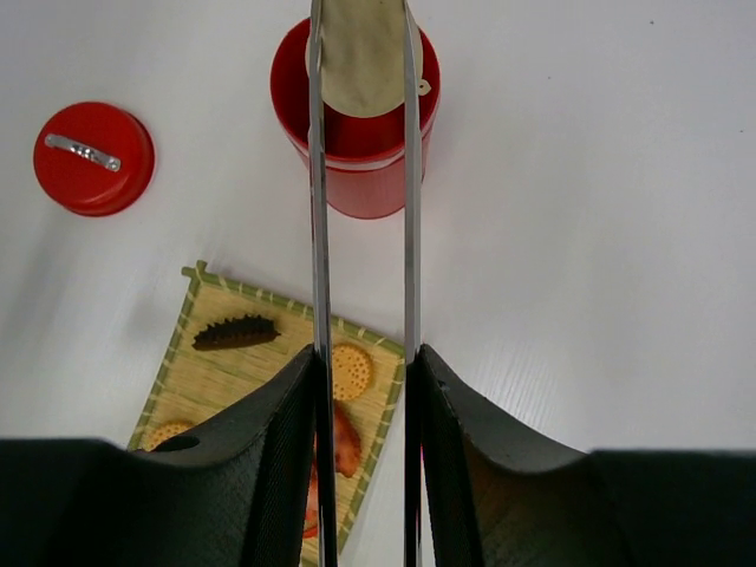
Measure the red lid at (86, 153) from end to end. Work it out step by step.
Real size ≈ 10.8 cm
Edges: (43, 128), (144, 188)
Apparent size = √((144 - 43)² + (188 - 128)²) = 117 px
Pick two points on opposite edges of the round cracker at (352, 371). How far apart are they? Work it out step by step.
Real size ≈ 4.5 cm
Edges: (352, 345), (352, 398)
Apparent size = 398 - 345 = 53 px
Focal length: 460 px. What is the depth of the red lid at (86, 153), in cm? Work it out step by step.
Distance from the camera = focal length · real size / apparent size = 460 · 10.8 / 117 = 42.5 cm
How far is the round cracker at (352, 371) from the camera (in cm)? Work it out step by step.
Distance from the camera = focal length · real size / apparent size = 460 · 4.5 / 53 = 39.1 cm
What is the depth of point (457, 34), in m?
0.444
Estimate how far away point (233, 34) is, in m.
0.453
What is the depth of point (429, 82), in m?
0.287
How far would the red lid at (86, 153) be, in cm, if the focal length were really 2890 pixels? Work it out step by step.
Distance from the camera = focal length · real size / apparent size = 2890 · 10.8 / 117 = 266.8 cm
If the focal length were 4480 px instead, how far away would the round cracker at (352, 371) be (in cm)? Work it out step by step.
Distance from the camera = focal length · real size / apparent size = 4480 · 4.5 / 53 = 380.4 cm
